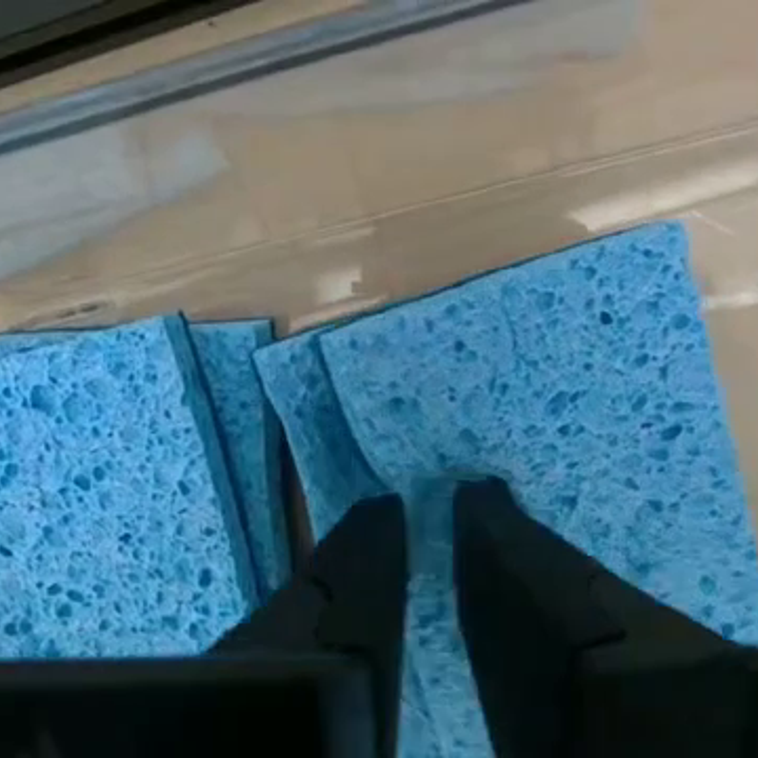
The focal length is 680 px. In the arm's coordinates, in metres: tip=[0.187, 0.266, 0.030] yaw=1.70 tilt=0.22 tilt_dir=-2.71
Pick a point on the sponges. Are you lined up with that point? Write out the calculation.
Sponges: pixel (308, 474)
Going straight down, the gripper lands at: (416, 449)
Offset right in the image ≈ -0.018 m
Offset up in the image ≈ 0.003 m
Image right, in the arm's axes = (cos(yaw), sin(yaw)) = (cos(1.70), sin(1.70)) = (-0.129, 0.992)
Image up, in the arm's axes = (-sin(yaw), cos(yaw)) = (-0.992, -0.129)
Move = offset right × image right + offset up × image up = -0.018 × (-0.129, 0.992) + 0.003 × (-0.992, -0.129) = (-0.001, -0.018) m
Target = tip + move = (0.187, 0.266) + (-0.001, -0.018) = (0.186, 0.248) m
Distance to move = √((-0.001)² + (-0.018)²) = 0.018 m
Lined up (within 0.02 m)? 0.018 < 0.02, so yes
